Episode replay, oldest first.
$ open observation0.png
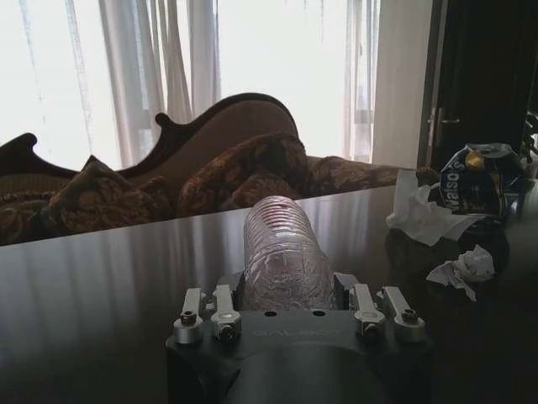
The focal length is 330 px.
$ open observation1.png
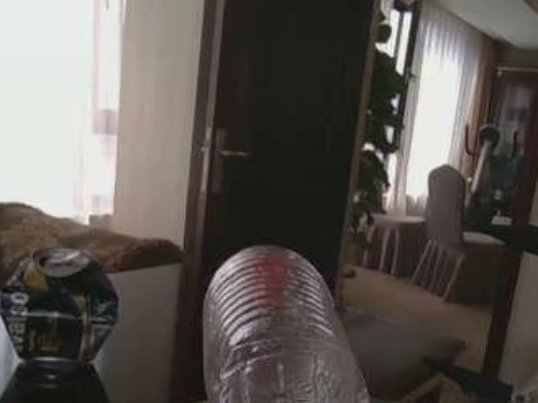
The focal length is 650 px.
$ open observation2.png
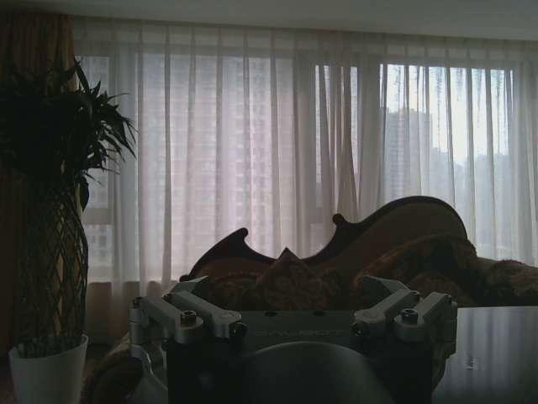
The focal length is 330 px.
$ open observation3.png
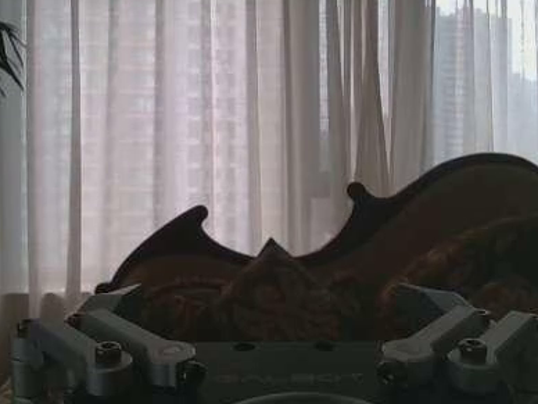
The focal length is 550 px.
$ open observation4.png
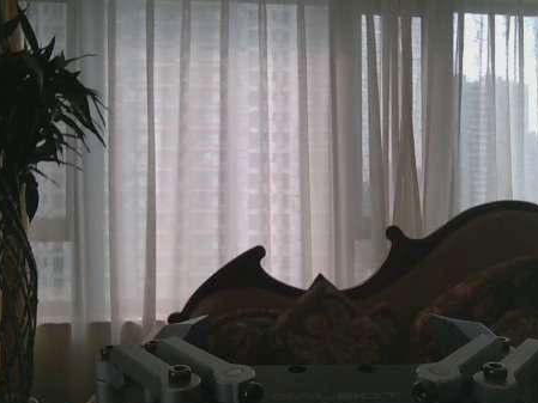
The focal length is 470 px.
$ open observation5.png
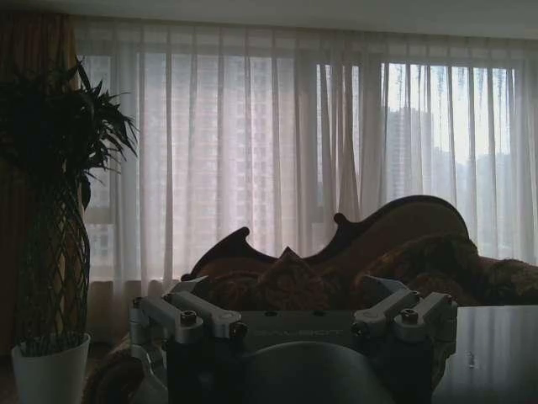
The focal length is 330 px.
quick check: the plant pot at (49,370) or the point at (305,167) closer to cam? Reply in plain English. When the plant pot at (49,370) and the point at (305,167) are compared by distance to the camera, the closer is the plant pot at (49,370).
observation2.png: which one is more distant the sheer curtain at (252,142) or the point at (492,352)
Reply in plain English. Between the sheer curtain at (252,142) and the point at (492,352), the one lying at greater depth is the sheer curtain at (252,142).
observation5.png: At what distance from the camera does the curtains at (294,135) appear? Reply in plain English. The curtains at (294,135) appears at a camera distance of 2.44 m.
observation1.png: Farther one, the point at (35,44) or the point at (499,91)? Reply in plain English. Between the point at (35,44) and the point at (499,91), the object deeper in the scene is the point at (499,91).
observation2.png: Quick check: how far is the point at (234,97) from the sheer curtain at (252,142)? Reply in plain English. Straight-line distance, the point at (234,97) to the sheer curtain at (252,142): 0.35 m.
